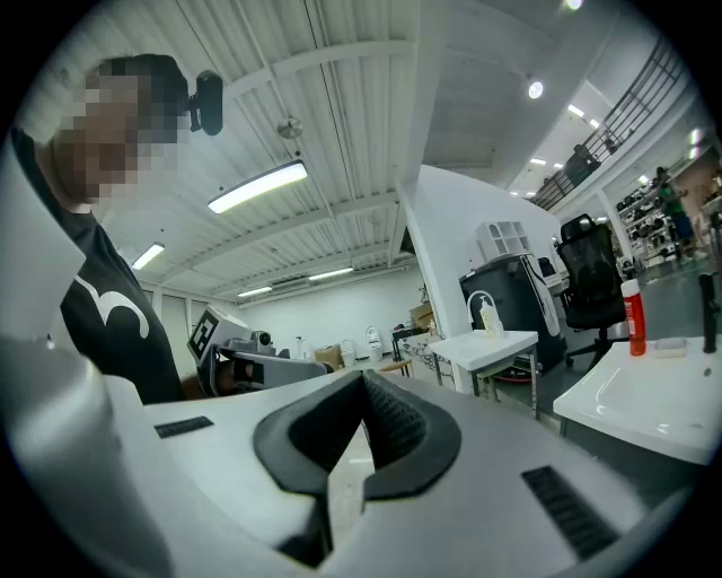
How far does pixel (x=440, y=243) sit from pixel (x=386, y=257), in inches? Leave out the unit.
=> 123.8
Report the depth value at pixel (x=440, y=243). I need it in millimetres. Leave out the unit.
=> 1740
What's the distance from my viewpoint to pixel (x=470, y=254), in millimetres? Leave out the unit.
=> 2486
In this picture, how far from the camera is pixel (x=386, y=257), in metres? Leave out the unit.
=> 4.856
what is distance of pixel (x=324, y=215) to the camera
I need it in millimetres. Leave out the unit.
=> 2439
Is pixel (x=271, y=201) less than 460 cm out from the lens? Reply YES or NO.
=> YES
